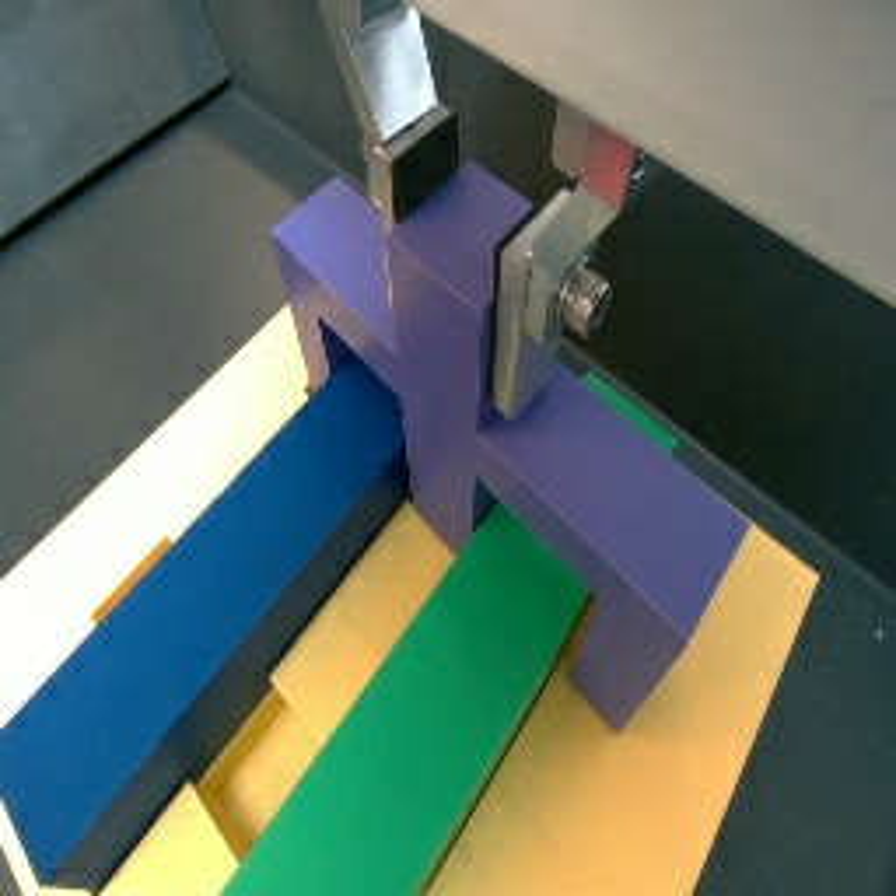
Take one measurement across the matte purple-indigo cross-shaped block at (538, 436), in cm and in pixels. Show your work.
Real size ≈ 15.3 cm
Edges: (330, 186), (695, 625)
Apparent size = √((695 - 330)² + (625 - 186)²) = 571 px
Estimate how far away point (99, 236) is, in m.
0.366
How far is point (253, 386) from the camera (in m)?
0.239
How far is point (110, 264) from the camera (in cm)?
35.4
